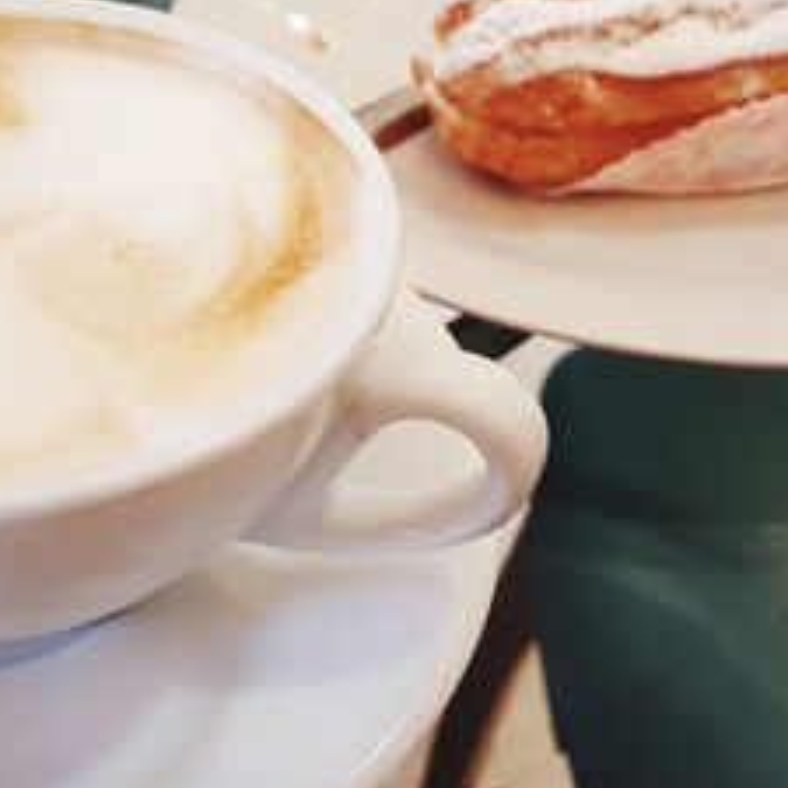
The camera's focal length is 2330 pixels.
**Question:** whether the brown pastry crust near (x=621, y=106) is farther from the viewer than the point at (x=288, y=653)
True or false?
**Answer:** true

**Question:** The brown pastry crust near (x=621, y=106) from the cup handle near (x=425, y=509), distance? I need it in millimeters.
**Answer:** 133

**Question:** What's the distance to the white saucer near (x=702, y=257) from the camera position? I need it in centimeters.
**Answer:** 41.1

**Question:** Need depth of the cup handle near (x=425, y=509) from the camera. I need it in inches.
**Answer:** 12.0

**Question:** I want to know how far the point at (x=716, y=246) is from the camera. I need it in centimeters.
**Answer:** 41.5

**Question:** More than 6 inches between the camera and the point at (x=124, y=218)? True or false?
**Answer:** true

